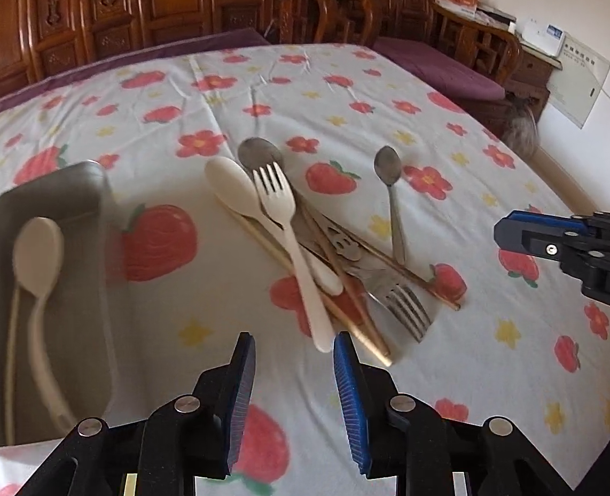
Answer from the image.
What's the camera's distance to pixel (362, 43) in centimeters? Tell me briefly. -> Maybe 73.2 cm.
Estimate depth: the cream fork at pixel (290, 239). [centimeters] Answer in a sentence. -> The cream fork at pixel (290, 239) sits about 23.4 cm away.
Estimate the distance between the camera and the lone metal spoon at pixel (389, 185). [centimeters] Answer in a sentence. -> That's 30.8 cm.
I want to know how far the lone metal spoon at pixel (389, 185) is from the cream fork at pixel (290, 239). [centimeters] Tell me briefly. -> Estimated: 13.0 cm.
